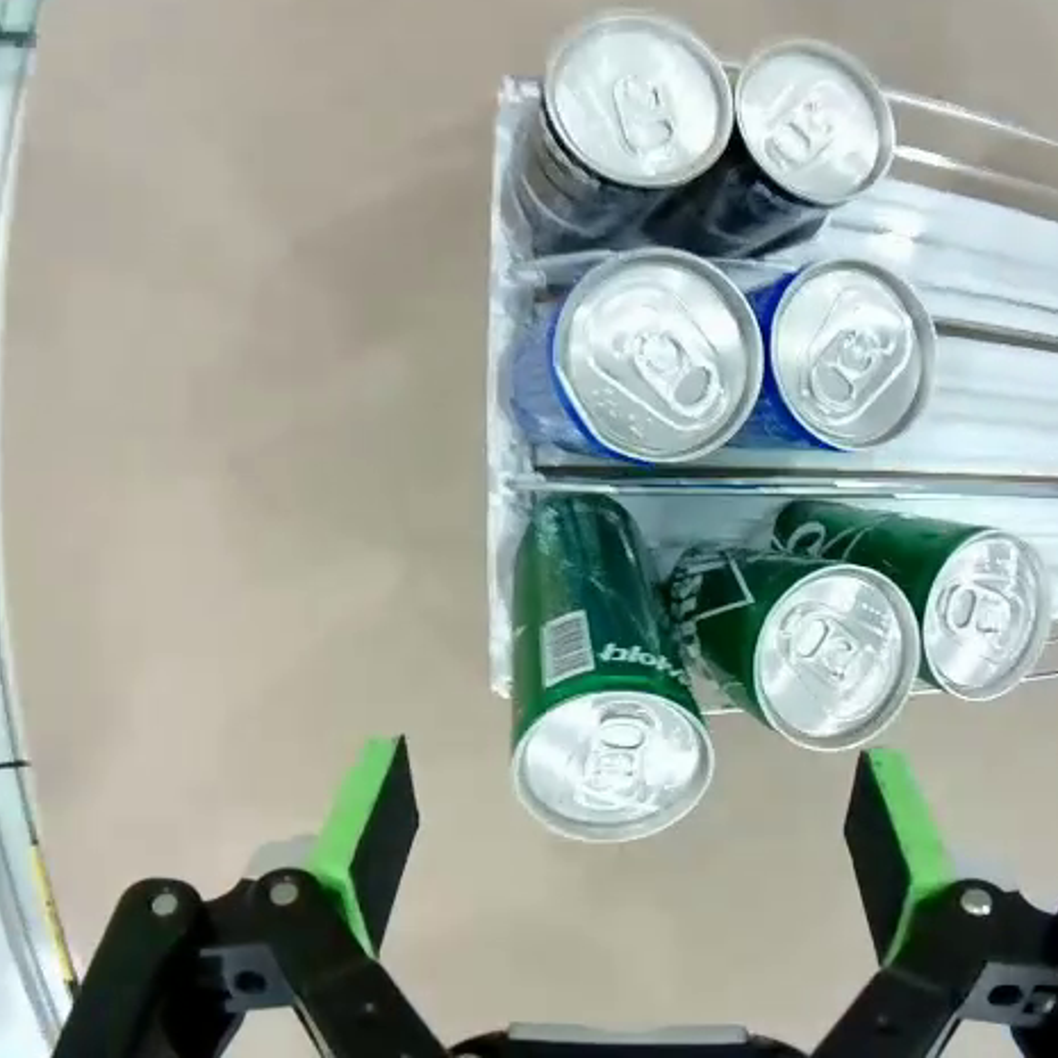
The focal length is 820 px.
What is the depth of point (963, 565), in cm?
22.5
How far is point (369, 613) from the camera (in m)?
0.324
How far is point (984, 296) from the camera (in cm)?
36.6
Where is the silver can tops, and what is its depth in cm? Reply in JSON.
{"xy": [656, 374], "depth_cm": 19.3}
